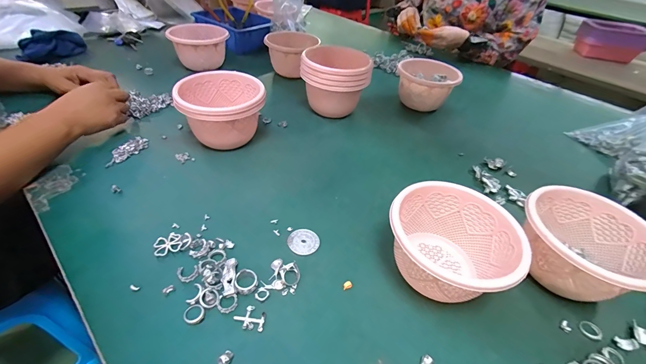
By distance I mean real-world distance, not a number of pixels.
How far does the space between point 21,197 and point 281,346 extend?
1.433 feet

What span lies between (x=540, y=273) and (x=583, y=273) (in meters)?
0.047

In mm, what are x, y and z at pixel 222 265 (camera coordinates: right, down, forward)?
(-123, 103, 365)

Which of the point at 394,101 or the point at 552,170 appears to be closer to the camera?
the point at 552,170

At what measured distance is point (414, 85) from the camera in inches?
27.02

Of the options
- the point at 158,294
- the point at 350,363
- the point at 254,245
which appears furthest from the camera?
the point at 254,245

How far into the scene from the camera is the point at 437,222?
42.3 centimetres

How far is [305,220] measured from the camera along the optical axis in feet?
1.460

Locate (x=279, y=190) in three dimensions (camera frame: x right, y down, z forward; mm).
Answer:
(-71, 14, 488)

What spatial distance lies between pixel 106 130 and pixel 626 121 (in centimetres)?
104.6

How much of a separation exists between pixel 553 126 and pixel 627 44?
4.488 ft

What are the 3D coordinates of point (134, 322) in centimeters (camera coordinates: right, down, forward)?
(-20.0, 14.8, 31.4)

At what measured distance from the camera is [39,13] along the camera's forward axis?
77.1 cm

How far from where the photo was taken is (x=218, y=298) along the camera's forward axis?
33.7 centimetres

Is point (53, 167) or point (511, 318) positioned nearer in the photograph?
point (511, 318)

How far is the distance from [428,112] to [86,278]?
28.38 inches

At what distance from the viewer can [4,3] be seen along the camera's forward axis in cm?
73.0

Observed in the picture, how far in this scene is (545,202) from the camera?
1.364 feet

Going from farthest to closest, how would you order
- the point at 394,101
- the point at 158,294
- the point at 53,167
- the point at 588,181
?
the point at 394,101
the point at 588,181
the point at 53,167
the point at 158,294

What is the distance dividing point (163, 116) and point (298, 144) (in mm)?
295

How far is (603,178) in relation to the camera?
0.581 m

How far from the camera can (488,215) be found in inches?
14.95

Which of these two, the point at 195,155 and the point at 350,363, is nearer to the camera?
the point at 350,363
